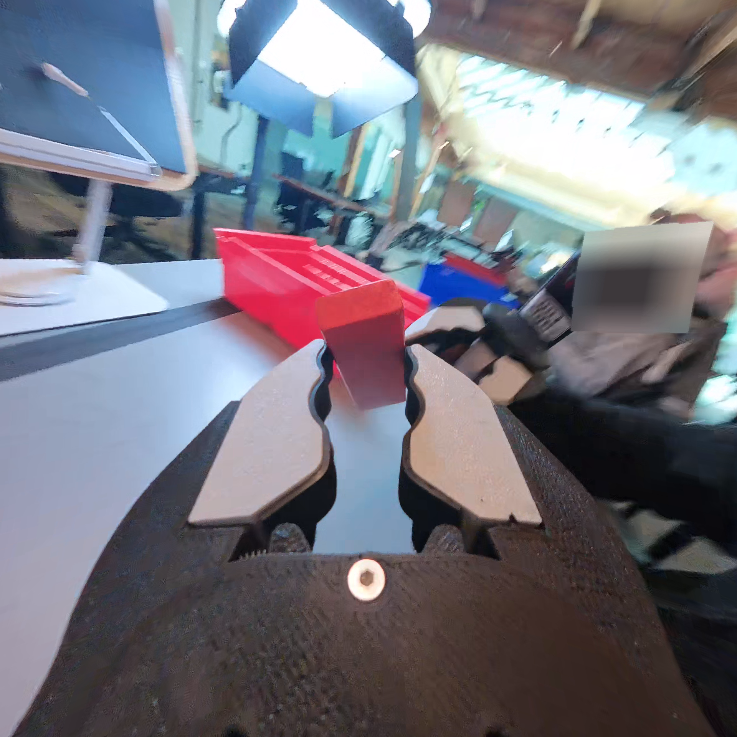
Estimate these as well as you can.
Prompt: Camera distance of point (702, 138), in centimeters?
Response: 381.1 cm

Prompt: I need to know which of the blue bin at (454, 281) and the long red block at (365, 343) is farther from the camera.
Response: the blue bin

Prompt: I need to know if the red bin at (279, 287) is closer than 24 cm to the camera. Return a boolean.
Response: false

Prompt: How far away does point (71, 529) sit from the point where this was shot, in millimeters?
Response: 184 mm

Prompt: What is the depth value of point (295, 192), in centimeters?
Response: 337.9 cm

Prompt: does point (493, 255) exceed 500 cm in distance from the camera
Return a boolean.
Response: false

